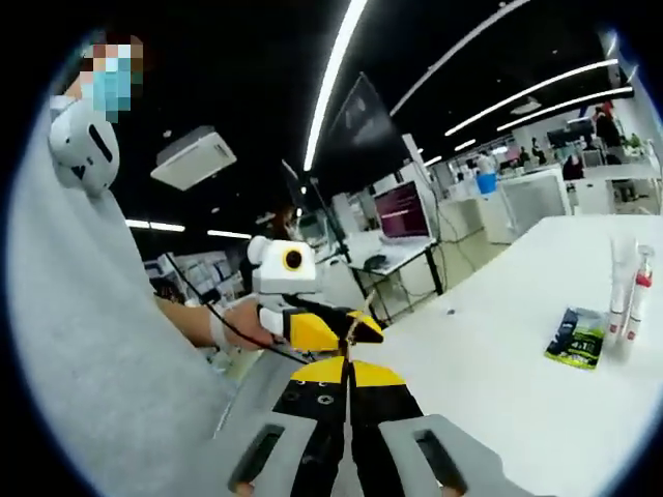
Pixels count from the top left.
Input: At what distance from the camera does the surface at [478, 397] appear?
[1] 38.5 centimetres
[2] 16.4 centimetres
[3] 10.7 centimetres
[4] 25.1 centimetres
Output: [4] 25.1 centimetres
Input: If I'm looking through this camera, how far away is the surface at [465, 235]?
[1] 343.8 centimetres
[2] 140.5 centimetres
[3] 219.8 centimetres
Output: [1] 343.8 centimetres
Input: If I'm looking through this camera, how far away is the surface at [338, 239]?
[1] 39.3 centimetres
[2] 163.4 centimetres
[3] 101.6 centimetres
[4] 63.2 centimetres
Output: [2] 163.4 centimetres
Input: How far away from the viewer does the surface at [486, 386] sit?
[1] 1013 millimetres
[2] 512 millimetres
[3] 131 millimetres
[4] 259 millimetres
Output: [4] 259 millimetres
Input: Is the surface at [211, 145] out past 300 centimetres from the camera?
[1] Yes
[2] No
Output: [2] No
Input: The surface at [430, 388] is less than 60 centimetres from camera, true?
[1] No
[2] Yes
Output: [2] Yes
